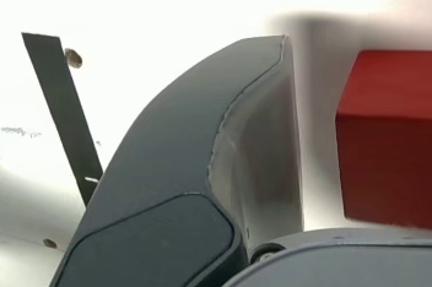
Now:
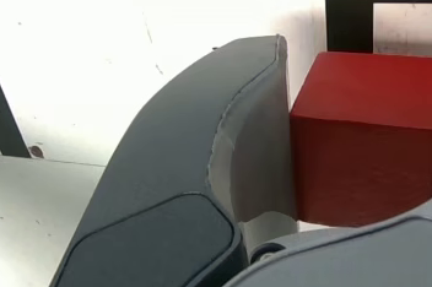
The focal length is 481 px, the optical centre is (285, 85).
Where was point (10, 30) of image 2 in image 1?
hidden
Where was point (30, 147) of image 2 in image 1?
hidden
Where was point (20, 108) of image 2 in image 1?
hidden
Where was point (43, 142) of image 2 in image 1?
hidden
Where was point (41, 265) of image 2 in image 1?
out of view
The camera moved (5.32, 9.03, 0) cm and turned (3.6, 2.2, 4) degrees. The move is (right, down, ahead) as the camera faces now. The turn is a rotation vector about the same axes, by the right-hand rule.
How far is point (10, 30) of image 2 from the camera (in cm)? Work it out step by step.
Match in image 1: hidden, so can't triangulate
Depth by eye: about 22.6 cm
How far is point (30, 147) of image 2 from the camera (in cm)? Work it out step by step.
Match in image 1: hidden, so can't triangulate
Depth by eye: about 26.3 cm
